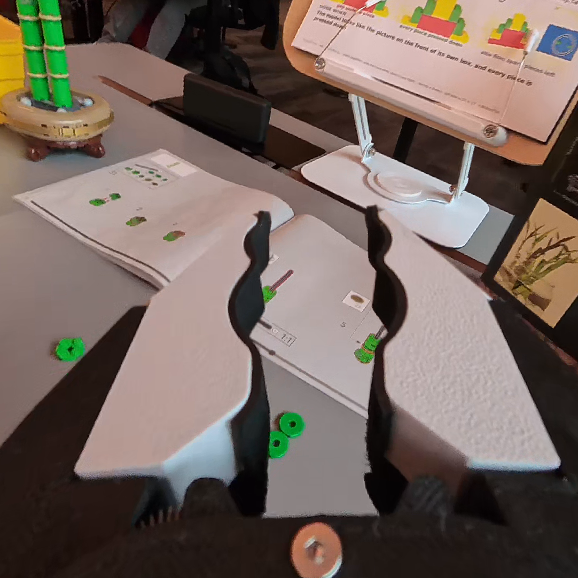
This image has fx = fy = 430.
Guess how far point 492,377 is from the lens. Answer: 7.5 centimetres
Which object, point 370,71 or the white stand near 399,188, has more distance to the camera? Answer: The white stand near 399,188
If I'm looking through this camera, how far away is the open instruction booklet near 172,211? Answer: 42.8 centimetres
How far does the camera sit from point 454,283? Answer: 9.7 centimetres
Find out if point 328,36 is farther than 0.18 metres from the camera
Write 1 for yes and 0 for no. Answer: 1
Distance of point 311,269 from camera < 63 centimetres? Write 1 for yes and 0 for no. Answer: 1
